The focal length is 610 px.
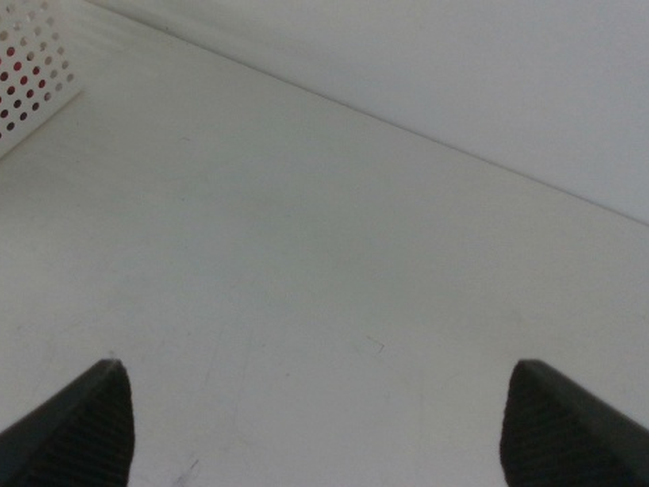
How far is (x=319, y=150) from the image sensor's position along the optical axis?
57.2 cm

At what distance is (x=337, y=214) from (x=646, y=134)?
0.238 m

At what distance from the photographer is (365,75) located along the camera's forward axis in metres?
0.567

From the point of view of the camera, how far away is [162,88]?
0.615 meters

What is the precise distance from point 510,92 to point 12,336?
432mm

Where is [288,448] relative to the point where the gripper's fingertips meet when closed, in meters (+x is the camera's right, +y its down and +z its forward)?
(-0.022, 0.104, 0.289)

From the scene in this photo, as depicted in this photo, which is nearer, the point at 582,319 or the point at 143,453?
the point at 143,453

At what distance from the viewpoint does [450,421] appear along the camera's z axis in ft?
1.393

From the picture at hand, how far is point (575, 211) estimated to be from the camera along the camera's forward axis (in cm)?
54.0

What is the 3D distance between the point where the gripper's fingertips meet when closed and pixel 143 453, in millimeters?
324

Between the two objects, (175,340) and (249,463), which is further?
(175,340)

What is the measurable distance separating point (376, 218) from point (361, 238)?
0.026 meters

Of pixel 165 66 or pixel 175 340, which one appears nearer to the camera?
pixel 175 340

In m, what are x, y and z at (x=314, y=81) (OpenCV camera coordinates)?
(-0.010, -0.160, 0.608)

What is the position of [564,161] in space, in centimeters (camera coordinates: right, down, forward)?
(19.8, -6.8, 52.5)

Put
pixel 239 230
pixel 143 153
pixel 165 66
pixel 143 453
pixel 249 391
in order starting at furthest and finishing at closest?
pixel 165 66, pixel 143 153, pixel 239 230, pixel 249 391, pixel 143 453

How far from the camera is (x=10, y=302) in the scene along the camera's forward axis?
0.463 m

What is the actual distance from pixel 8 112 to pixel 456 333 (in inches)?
16.82

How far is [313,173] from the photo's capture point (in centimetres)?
55.5

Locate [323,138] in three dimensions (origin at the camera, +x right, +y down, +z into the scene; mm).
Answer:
(-1, -100, 582)

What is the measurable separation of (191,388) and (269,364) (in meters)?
0.059

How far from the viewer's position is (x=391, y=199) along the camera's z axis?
21.28 inches

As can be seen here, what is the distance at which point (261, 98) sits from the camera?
61.2cm

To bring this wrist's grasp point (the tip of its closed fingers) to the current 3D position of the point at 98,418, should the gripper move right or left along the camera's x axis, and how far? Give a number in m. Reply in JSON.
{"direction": "left", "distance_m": 0.035}

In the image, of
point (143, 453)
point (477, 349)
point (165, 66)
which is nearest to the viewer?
point (143, 453)

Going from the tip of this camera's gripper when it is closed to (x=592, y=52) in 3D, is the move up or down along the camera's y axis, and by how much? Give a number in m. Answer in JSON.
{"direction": "up", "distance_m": 0.166}

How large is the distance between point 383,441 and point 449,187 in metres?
0.239
